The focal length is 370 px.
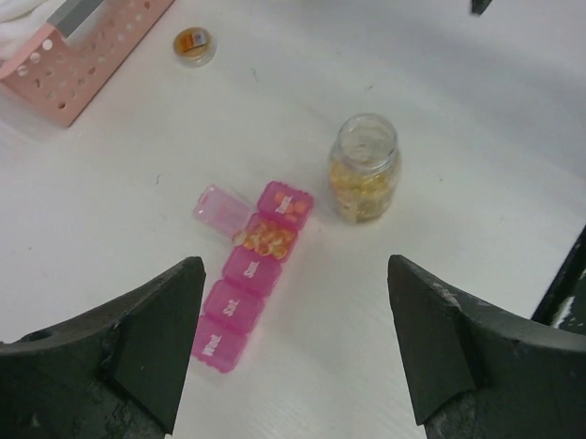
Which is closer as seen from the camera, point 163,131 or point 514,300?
point 514,300

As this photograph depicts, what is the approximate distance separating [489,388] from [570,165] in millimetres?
297

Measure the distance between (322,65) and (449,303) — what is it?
30.4 centimetres

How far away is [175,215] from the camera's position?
314 mm

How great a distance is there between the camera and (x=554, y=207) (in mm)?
279

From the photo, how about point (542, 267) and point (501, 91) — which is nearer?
point (542, 267)

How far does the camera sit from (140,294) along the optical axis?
0.103m

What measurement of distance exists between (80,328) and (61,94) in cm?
32.9

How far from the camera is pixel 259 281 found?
264mm

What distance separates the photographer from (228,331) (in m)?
0.256

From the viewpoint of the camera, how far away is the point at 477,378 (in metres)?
0.074

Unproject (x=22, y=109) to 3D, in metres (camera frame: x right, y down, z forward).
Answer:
(-0.274, -0.112, 0.372)

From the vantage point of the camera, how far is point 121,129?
0.350 metres

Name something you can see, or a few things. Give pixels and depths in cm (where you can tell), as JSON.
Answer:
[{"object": "uncapped clear jar", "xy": [365, 143]}, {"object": "pink pill organizer", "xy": [240, 306], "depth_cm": 26.0}, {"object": "pink basket", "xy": [83, 63], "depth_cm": 33.4}, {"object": "round cap", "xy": [193, 45], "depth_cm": 35.5}]

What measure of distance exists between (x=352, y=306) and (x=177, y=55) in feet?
0.952

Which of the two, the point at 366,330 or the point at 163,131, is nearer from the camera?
the point at 366,330

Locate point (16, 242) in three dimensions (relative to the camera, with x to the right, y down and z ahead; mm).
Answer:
(-243, 21, 323)

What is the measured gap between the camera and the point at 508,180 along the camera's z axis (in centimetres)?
29.0
